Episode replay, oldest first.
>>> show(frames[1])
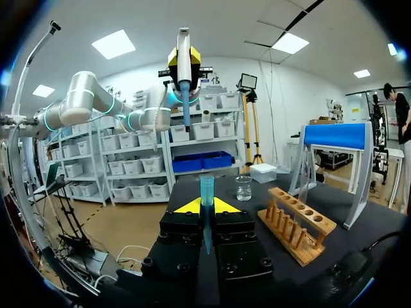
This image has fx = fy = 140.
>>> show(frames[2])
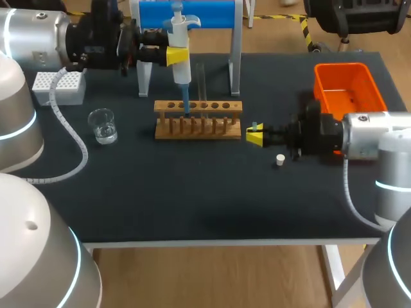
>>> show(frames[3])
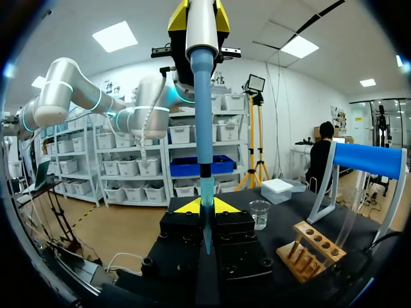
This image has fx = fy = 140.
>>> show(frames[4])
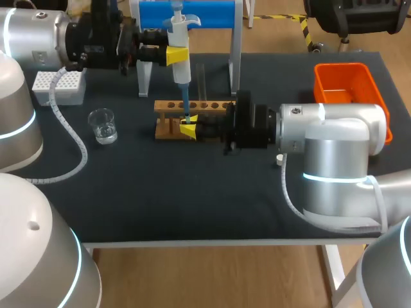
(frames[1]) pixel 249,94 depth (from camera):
2.01 m
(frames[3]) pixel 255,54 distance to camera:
2.07 m
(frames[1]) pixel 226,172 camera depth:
2.33 m
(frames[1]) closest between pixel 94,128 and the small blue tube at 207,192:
the small blue tube at 207,192
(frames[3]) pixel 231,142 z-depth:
1.82 m
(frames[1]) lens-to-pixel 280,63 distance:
2.45 m
